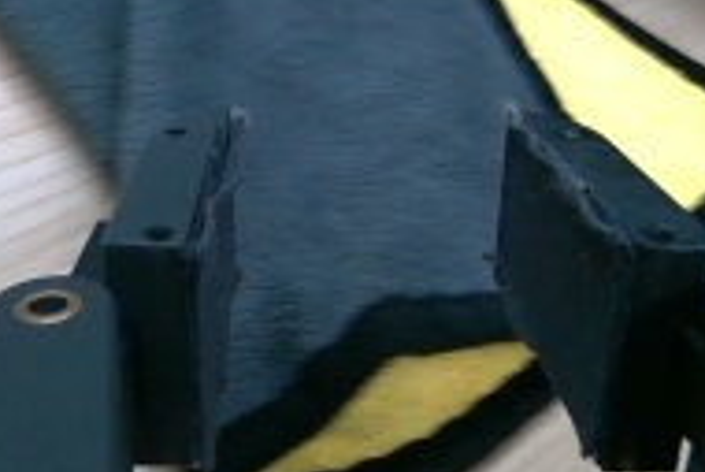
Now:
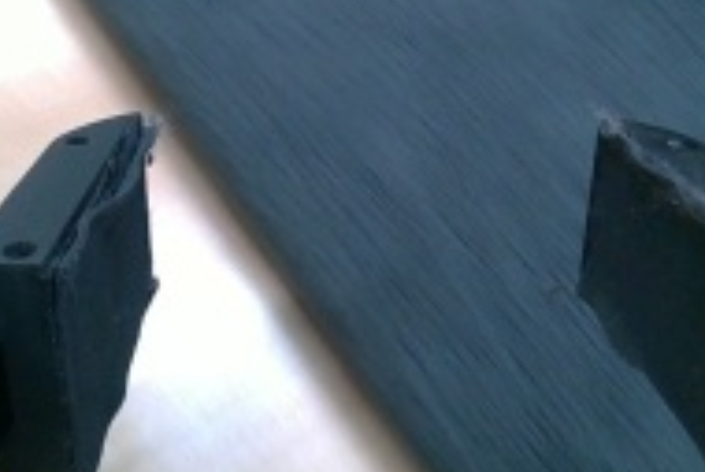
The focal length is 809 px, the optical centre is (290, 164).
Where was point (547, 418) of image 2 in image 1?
[273, 197]
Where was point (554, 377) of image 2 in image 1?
[280, 173]
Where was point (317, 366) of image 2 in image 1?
[94, 167]
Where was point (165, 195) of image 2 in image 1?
out of view
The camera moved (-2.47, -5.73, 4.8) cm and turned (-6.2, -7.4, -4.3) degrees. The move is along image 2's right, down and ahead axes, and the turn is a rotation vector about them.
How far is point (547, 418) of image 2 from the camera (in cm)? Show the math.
In image 1: (273, 197)
Lens distortion: small
Corrected for the turn = (273, 197) rotated by (6.2, 7.4, 4.3) degrees = (379, 112)
Shift in y = 112 − 418 = -306 px
Pixels from centre = 112 − 164 = -52 px
Depth = (focal length × move down − pixels from centre × move ahead) / shift = (809 × (-5.73) − (-52) × 4.8) / (-306) = (-4635.57 − (-249.6)) / (-306) = -4385.97 / (-306) = 14.3 cm
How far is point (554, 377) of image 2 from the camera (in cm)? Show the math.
In image 1: (280, 173)
Lens distortion: small
Corrected for the turn = (280, 173) rotated by (6.2, 7.4, 4.3) degrees = (388, 88)
Shift in y = 88 − 377 = -289 px
Pixels from centre = 88 − 164 = -76 px
Depth = (focal length × move down − pixels from centre × move ahead) / shift = (809 × (-5.73) − (-76) × 4.8) / (-289) = (-4635.57 − (-364.8)) / (-289) = -4270.77 / (-289) = 14.8 cm
